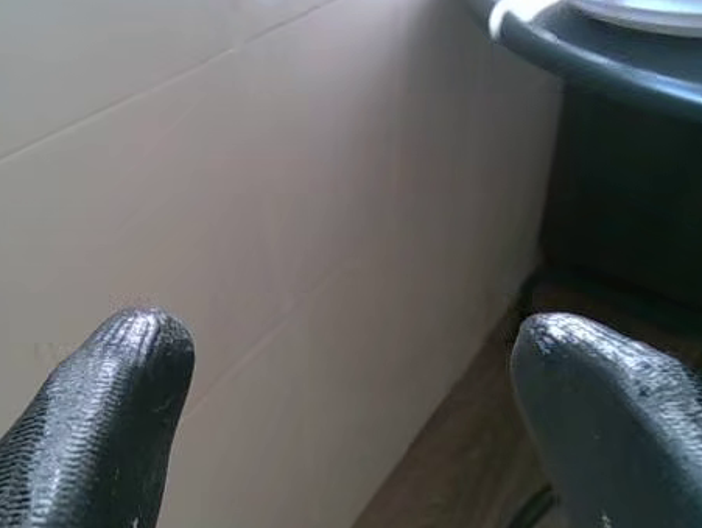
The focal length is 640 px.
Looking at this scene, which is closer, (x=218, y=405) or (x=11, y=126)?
(x=11, y=126)

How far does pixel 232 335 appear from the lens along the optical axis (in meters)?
0.496

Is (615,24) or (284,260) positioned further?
(284,260)

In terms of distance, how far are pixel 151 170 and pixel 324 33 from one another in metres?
0.184

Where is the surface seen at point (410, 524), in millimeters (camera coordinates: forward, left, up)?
(861, -79, -356)

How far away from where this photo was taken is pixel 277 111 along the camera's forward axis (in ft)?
1.509

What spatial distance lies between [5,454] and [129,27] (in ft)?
1.076

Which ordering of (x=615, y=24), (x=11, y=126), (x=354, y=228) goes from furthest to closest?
1. (x=354, y=228)
2. (x=615, y=24)
3. (x=11, y=126)

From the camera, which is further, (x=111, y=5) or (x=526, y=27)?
(x=526, y=27)

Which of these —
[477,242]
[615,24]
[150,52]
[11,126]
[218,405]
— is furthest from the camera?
[477,242]

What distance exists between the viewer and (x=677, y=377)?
7.5cm

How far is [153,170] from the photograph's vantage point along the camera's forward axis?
0.383 metres

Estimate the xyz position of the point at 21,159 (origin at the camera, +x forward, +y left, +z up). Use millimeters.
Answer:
(315, 171, 54)

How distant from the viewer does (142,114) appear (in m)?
0.366

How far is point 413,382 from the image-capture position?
873 mm

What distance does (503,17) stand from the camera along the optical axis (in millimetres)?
467

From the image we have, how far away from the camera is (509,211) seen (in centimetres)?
96.1

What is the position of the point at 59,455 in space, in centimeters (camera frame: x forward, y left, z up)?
(6.1, 2.9, -1.9)

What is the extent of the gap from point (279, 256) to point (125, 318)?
0.423m

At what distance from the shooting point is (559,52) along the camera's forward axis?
0.429 metres

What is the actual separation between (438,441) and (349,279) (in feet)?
1.406

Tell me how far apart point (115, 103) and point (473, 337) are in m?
0.780

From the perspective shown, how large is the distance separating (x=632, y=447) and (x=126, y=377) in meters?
0.060
